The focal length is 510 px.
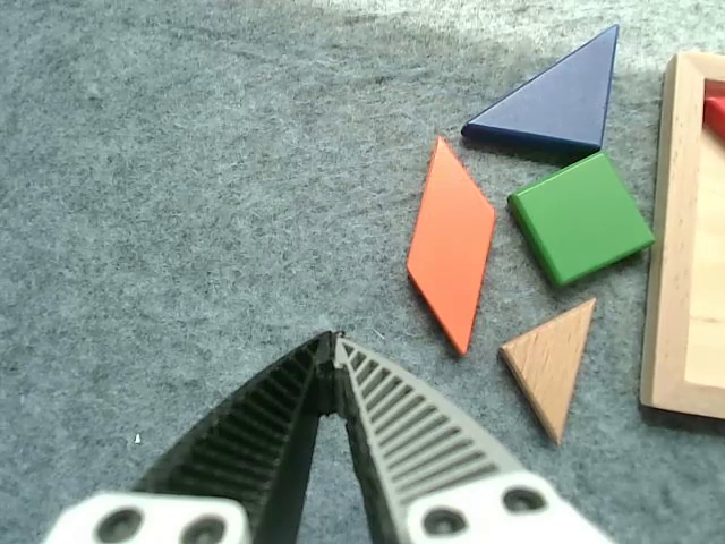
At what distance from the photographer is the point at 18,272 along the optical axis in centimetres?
19.1

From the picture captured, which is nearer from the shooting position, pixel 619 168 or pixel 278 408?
pixel 278 408

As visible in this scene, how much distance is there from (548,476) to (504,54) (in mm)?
149

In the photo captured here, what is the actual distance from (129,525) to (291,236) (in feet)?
0.409

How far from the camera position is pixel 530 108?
0.177 m

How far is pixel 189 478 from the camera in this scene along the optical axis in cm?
8.1

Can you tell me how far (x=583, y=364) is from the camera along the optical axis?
17.1 cm

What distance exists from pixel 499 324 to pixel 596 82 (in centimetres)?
9.0

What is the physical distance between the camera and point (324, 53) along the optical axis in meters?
0.196

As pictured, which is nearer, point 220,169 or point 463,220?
point 463,220

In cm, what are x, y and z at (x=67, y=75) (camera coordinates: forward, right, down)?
(20.3, -11.7, -7.8)

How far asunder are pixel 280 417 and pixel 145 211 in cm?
12.3

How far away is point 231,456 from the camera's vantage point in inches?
3.47

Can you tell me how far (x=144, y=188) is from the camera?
0.193 metres

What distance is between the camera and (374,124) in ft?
0.622

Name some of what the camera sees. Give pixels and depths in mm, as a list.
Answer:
- green square [580, 217]: 170 mm
- purple triangle [555, 101]: 176 mm
- tan triangle [552, 357]: 164 mm
- orange parallelogram [452, 243]: 171 mm

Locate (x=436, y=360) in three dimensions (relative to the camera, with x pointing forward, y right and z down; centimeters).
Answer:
(17.5, 2.5, 3.0)

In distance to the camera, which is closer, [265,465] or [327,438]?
[265,465]
